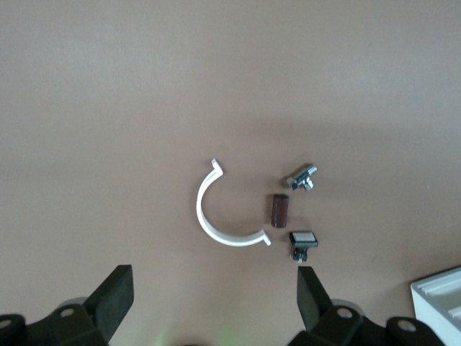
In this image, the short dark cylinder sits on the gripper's right.
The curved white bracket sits 15.1 in from the gripper's fingertips.
